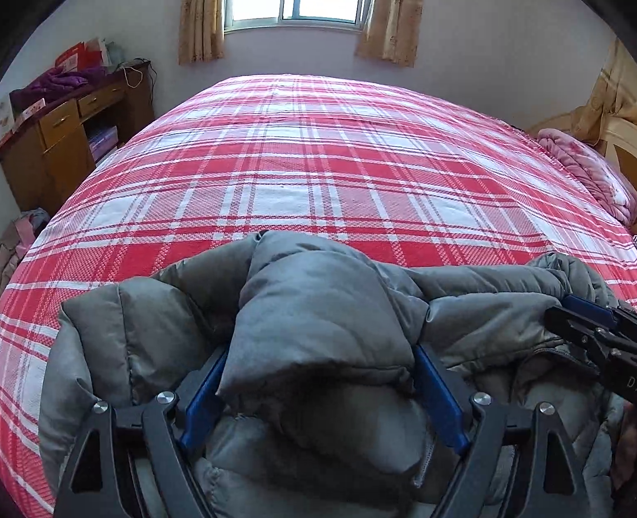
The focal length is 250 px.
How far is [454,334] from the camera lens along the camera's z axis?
0.098 meters

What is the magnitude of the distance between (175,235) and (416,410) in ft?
0.585

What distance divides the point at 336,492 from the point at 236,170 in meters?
0.244

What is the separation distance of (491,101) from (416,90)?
2.231ft

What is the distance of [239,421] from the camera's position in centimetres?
7.3

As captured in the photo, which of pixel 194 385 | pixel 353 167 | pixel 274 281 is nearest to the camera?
pixel 194 385

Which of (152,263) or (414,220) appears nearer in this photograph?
(152,263)

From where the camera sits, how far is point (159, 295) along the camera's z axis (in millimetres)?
102

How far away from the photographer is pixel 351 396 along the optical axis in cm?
7.3

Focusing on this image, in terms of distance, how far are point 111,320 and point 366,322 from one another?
0.374 feet

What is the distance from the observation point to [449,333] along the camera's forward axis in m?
0.098

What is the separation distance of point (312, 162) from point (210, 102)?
0.404 m

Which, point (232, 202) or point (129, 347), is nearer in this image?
point (129, 347)

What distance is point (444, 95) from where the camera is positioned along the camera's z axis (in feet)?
4.783

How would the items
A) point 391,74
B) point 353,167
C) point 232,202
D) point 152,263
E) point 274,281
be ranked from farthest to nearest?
point 391,74, point 353,167, point 232,202, point 152,263, point 274,281

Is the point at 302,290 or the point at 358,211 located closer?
the point at 302,290

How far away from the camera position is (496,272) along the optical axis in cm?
12.4

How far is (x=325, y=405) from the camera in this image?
72mm

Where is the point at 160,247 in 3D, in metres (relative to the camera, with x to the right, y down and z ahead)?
(-0.110, -0.010, 0.151)

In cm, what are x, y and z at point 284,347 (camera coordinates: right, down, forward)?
(-1.0, 2.6, 7.1)

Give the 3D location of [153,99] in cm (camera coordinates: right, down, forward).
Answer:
(-124.8, -124.5, 132.9)

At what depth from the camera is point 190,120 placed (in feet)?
1.125

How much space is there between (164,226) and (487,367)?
8.87 inches
